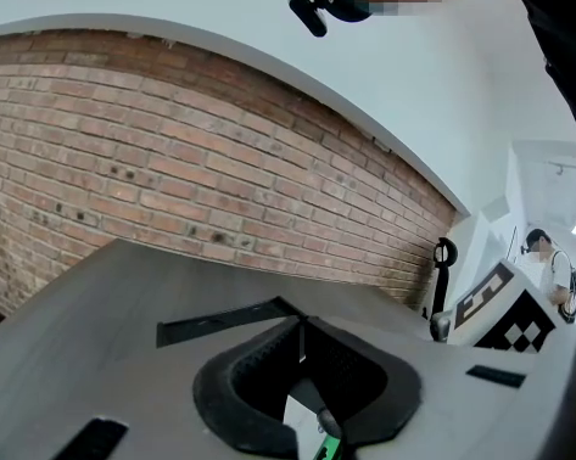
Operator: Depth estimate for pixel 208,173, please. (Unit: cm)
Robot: 55cm
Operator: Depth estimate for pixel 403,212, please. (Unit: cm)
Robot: 104cm
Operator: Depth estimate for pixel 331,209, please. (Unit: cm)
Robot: 79cm
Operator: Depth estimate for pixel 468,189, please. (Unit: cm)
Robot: 121cm
